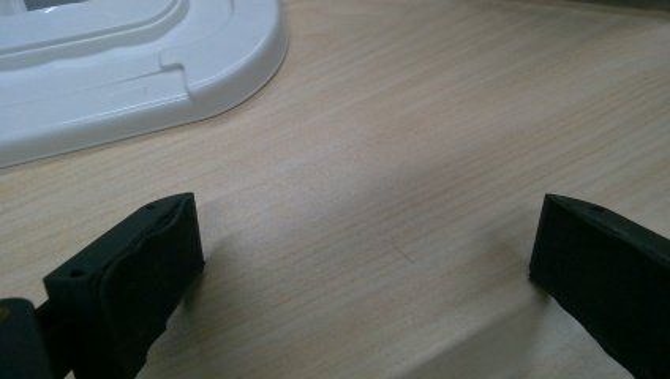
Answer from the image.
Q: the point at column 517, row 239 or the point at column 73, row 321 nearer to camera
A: the point at column 73, row 321
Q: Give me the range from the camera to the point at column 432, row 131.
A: 123 millimeters
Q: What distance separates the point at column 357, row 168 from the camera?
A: 117 millimeters
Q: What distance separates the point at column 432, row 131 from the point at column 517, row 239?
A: 45 millimeters
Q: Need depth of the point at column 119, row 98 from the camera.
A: 117 millimeters
